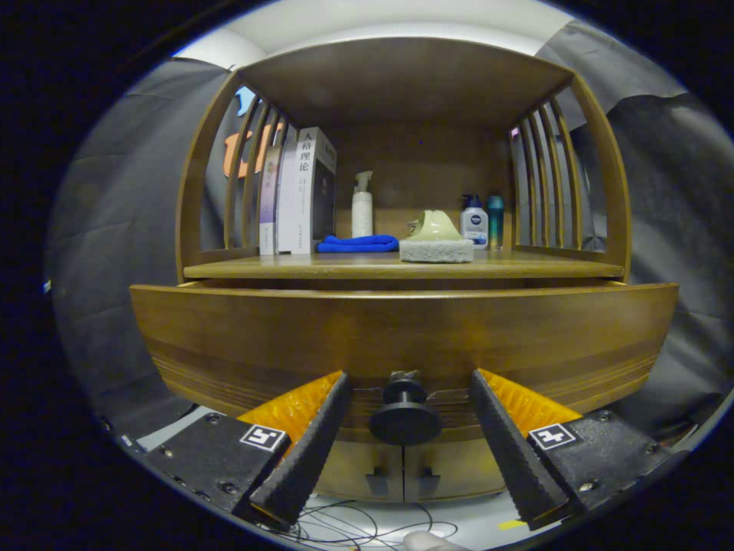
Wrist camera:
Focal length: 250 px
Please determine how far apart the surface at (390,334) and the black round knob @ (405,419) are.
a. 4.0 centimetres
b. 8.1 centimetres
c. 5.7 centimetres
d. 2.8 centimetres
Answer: c. 5.7 centimetres
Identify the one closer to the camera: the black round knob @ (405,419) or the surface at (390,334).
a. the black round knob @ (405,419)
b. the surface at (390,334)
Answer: a. the black round knob @ (405,419)
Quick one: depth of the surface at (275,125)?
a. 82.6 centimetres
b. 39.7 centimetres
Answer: b. 39.7 centimetres
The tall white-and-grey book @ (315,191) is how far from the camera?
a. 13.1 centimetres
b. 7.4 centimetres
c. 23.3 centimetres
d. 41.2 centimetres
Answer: d. 41.2 centimetres
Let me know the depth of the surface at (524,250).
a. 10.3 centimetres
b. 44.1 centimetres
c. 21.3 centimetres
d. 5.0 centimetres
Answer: b. 44.1 centimetres
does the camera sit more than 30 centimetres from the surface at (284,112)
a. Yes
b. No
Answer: a. Yes
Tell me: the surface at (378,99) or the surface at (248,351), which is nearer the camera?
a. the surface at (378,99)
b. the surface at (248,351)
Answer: b. the surface at (248,351)
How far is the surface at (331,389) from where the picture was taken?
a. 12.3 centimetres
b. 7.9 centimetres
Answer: a. 12.3 centimetres
